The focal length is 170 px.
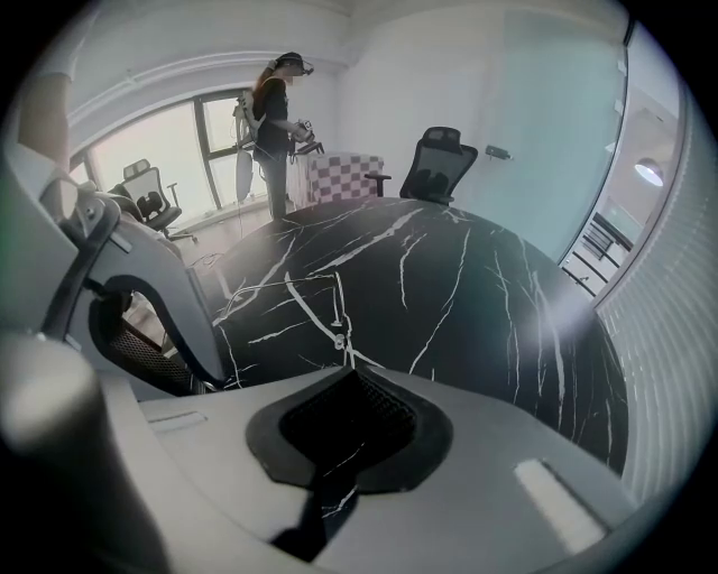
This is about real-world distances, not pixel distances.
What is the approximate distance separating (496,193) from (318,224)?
154.7cm

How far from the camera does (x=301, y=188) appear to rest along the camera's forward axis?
1287 mm

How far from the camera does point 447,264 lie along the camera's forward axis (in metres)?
0.257

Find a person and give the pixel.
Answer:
(276, 122)

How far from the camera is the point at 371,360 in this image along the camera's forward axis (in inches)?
5.69

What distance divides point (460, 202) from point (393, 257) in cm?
156.1

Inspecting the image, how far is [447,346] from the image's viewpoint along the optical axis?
0.508 ft

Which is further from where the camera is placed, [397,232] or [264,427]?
[397,232]

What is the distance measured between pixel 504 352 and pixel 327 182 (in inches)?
52.12

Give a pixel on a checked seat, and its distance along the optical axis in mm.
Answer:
(336, 173), 1103 mm

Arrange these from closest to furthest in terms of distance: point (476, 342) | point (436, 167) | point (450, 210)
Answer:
point (476, 342)
point (450, 210)
point (436, 167)

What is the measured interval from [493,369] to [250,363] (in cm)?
23.9

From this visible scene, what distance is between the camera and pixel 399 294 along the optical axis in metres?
0.205

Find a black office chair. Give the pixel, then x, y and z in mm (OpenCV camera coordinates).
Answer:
(439, 156), at (613, -983, 1056)

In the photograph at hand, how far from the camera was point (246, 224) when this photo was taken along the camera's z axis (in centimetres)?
193.8

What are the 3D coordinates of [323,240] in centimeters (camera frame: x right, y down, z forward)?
(-6.5, -7.5, 28.9)

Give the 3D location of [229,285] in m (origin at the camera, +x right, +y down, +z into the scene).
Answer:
(-0.184, 0.004, 0.202)

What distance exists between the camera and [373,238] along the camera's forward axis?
0.301 metres

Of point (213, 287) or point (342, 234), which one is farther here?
point (342, 234)

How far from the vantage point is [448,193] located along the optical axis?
1.101 meters
